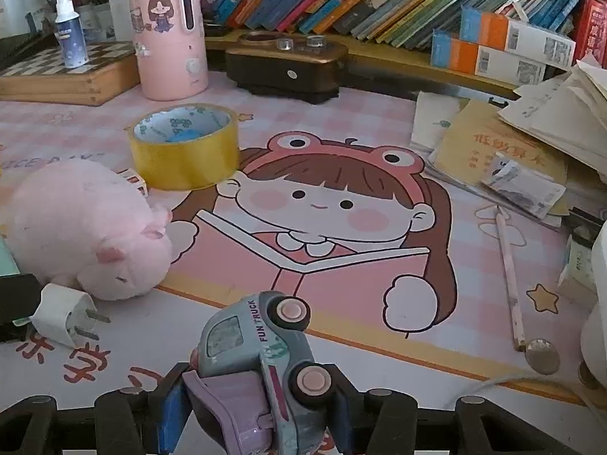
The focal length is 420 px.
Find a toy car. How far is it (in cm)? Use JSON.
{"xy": [258, 390], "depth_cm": 11.8}
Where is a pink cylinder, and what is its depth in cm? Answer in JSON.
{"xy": [167, 18], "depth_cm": 39.7}
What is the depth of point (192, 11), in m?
0.40
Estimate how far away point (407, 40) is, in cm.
47.4
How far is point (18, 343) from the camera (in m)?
0.23
